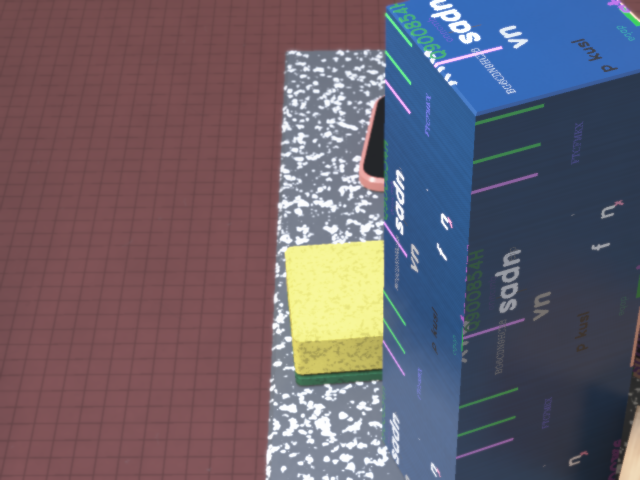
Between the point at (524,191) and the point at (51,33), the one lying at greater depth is the point at (51,33).
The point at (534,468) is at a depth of fifty-eight centimetres.
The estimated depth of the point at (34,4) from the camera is two hundred ten centimetres.
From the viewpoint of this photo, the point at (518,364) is fifty-four centimetres away.
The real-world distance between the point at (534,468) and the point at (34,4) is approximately one hundred sixty-four centimetres.
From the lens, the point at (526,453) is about fifty-seven centimetres away.
